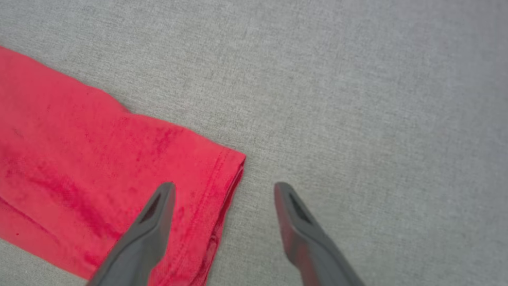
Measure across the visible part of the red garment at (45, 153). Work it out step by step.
Real span ≈ 13.6 cm
Opposite edges: (7, 240), (78, 81)
Span in the image = √((78 - 7)² + (240 - 81)²) = 174 px
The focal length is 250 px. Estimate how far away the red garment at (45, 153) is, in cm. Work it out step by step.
Depth = focal length · real span / span in the image = 250 · 13.6 / 174 = 19.5 cm
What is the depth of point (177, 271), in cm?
17.3
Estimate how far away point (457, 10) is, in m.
0.212
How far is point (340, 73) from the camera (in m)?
0.196
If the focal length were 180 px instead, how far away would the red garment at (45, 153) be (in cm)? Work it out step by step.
Depth = focal length · real span / span in the image = 180 · 13.6 / 174 = 14.1 cm
